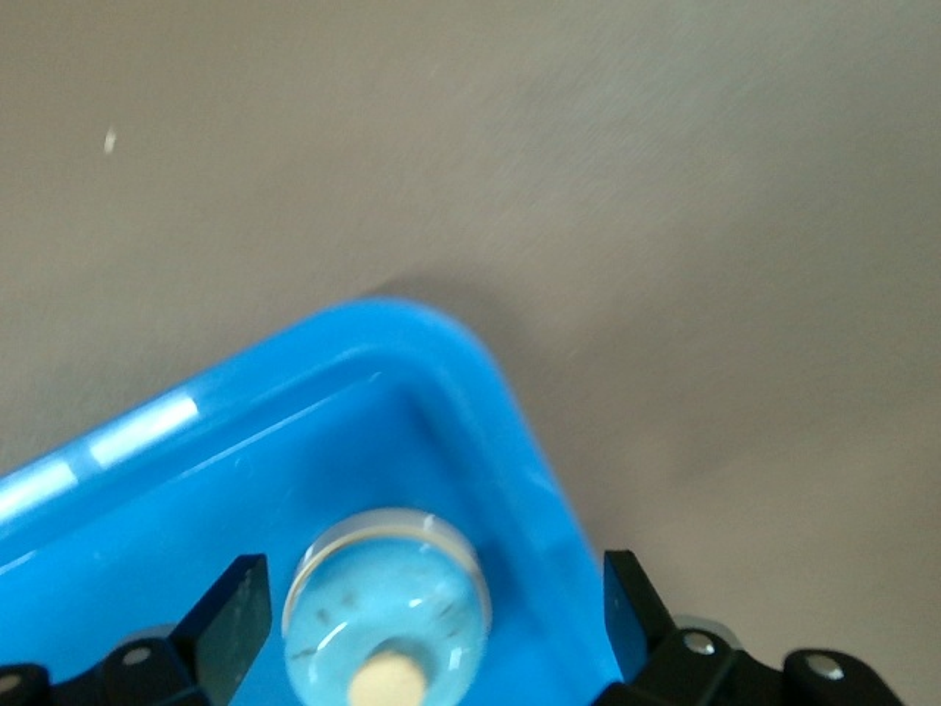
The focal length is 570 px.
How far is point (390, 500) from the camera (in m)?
0.186
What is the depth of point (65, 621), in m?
0.179
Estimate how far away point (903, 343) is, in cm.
20.1
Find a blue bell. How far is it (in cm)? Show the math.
Position in the image: (385, 609)
Edges: (284, 606), (490, 606)
Apparent size = 490 - 284 = 206 px
Real size ≈ 6.1 cm
Depth = focal length × real size / apparent size = 570 × 6.1 / 206 = 16.9 cm
